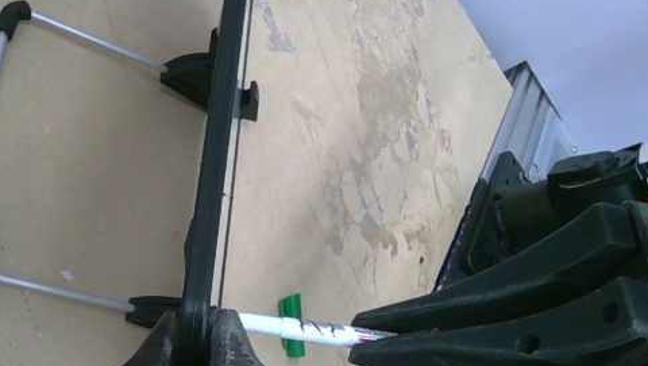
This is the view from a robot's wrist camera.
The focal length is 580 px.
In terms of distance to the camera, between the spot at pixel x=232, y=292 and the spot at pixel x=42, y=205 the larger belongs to the spot at pixel x=232, y=292.
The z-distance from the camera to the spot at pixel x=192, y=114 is 38.3 centimetres.
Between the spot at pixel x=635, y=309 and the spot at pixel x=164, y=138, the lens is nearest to the spot at pixel x=635, y=309.
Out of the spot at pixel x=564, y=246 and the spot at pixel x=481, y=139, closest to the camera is the spot at pixel x=564, y=246.
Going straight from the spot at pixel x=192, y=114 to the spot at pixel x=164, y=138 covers 3.3 centimetres.
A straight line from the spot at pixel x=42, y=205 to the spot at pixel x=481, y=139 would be 52.0 centimetres long.
